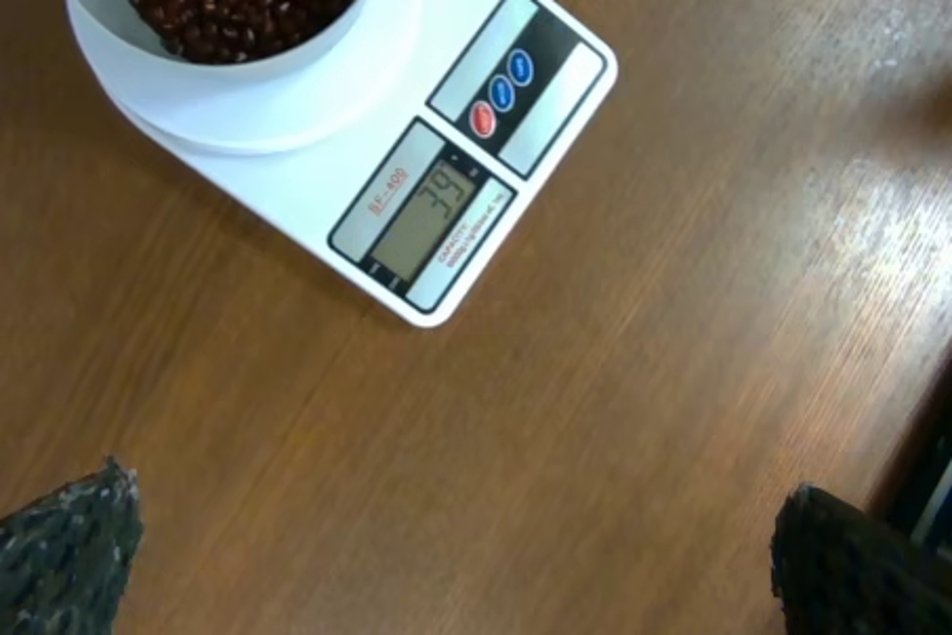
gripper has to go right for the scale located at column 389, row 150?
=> no
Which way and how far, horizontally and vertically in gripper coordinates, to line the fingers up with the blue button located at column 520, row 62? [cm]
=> right 2.3cm and up 2.4cm
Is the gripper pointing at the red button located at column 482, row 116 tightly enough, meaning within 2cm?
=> yes
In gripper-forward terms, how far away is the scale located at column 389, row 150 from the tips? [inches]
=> 8.6in
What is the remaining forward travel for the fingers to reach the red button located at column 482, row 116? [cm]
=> 23.1cm
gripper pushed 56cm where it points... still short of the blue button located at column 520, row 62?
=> no
